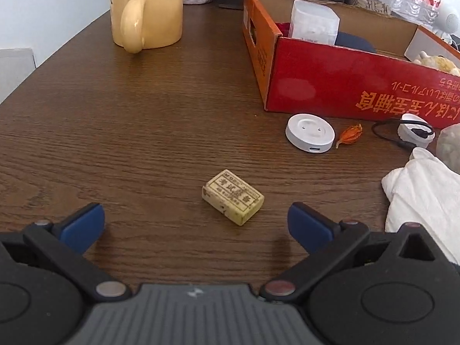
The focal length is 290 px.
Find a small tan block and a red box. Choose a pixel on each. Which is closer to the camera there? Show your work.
Small tan block: at (227, 192), depth: about 16.3 cm
Red box: at (301, 77), depth: about 22.2 cm
Compare the depths: 16.3 < 22.2
Closer: small tan block
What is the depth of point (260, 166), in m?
0.197
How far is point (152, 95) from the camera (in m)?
0.265
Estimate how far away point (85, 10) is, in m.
0.672
